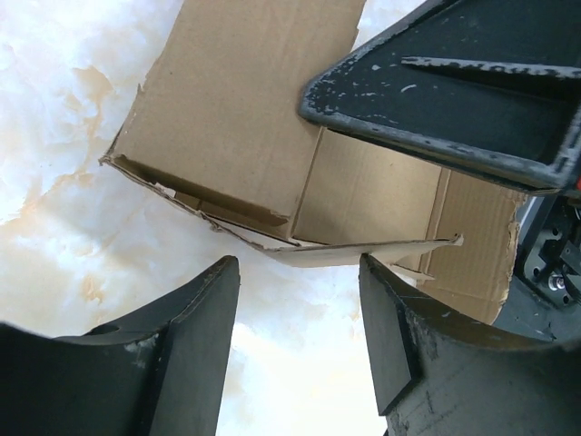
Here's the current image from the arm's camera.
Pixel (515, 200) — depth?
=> 21.2 cm, roughly.
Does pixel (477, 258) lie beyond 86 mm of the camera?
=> yes
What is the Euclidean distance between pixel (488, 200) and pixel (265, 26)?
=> That's roughly 17.3 cm.
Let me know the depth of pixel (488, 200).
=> I'd say 22.0 cm.
